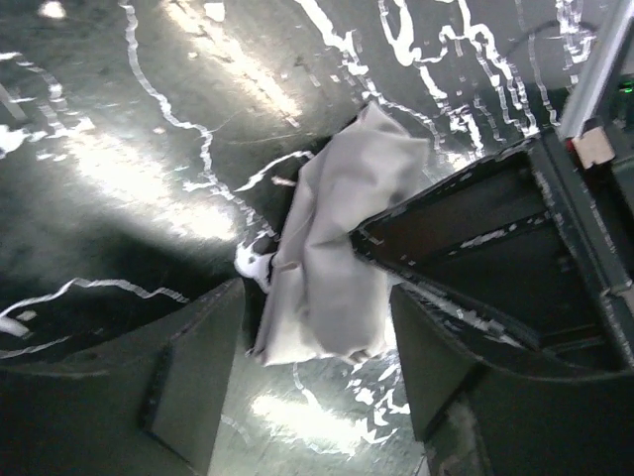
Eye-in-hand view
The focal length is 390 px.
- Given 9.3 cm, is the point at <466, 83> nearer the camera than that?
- No.
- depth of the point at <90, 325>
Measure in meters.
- ~0.122 m.
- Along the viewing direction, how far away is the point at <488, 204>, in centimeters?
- ~12.6 cm.
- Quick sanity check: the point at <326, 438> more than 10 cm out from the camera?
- Yes.
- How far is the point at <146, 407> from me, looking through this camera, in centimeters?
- ~7.2 cm.
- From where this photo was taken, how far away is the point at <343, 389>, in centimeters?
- ~20.1 cm.
